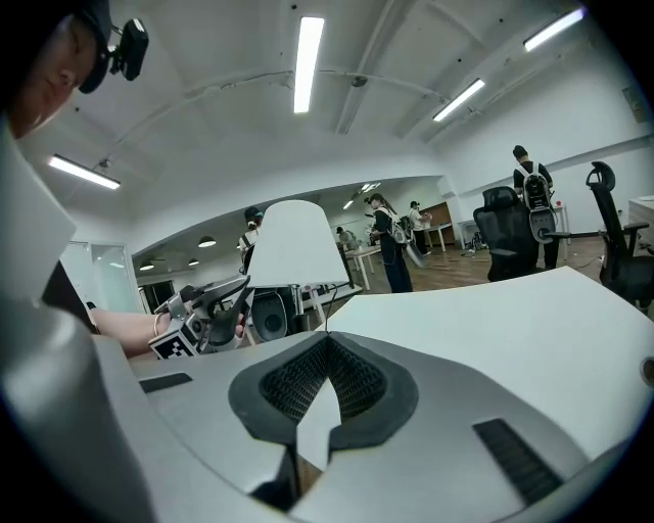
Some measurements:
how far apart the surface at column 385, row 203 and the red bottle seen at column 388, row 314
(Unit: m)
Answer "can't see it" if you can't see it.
can't see it
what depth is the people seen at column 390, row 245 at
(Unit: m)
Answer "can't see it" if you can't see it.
I'd say 2.02m.
